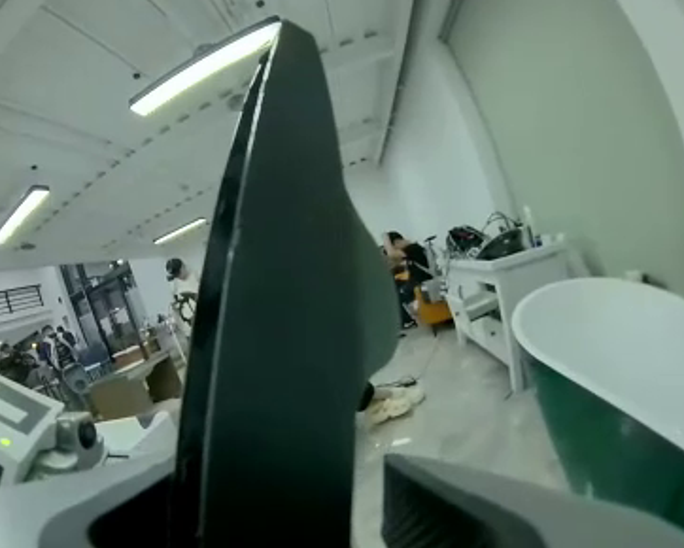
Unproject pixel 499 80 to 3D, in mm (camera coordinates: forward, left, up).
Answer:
(1733, -1110, 1334)

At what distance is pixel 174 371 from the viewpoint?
2519 mm

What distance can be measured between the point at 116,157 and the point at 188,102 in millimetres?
1035

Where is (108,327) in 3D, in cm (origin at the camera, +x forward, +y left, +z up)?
(408.0, 423.5, -89.4)

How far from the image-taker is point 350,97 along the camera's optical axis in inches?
132.91

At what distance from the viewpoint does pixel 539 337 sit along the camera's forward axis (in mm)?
928

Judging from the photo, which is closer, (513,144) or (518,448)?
(518,448)

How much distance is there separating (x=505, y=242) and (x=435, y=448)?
1.193m

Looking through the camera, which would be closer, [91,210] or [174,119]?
[174,119]

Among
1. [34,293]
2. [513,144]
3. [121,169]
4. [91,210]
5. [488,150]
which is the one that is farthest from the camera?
[34,293]

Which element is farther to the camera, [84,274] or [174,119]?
[84,274]

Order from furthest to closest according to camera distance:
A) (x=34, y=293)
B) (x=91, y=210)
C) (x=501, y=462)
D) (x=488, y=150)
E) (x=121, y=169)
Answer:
(x=34, y=293) → (x=91, y=210) → (x=121, y=169) → (x=488, y=150) → (x=501, y=462)

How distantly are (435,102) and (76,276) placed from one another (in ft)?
20.081

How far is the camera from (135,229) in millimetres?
4151

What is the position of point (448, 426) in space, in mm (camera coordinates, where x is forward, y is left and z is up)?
(1424, -614, -814)

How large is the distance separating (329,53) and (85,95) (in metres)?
2.075

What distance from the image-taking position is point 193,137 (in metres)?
2.544

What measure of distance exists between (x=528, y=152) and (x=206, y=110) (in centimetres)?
272.9

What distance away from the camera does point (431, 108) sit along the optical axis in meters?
2.647

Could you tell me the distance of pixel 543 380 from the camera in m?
0.751

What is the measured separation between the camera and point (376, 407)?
1.823 m

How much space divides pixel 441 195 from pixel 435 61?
1403mm

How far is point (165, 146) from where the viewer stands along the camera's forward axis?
98.33 inches
